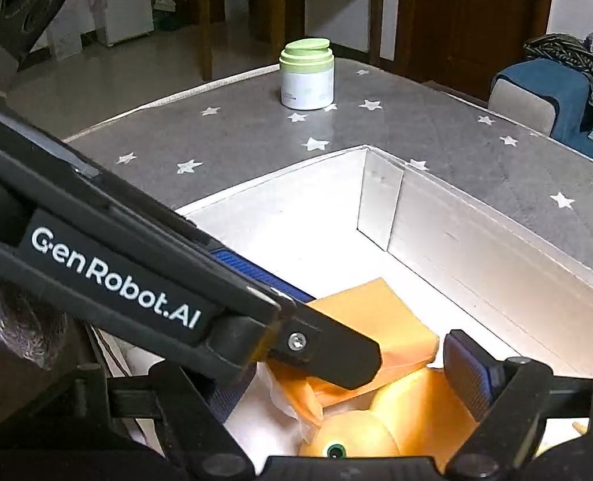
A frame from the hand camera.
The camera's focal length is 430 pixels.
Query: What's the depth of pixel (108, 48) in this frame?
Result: approx. 3.61 meters
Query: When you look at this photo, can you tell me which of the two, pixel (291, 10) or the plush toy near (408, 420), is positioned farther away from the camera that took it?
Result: pixel (291, 10)
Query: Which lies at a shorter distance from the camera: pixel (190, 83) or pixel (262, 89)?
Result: pixel (262, 89)
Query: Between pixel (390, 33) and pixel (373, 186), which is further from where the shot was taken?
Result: pixel (390, 33)
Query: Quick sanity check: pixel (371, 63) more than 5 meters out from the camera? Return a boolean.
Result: false
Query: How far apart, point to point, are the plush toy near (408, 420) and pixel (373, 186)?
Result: approx. 0.15 meters
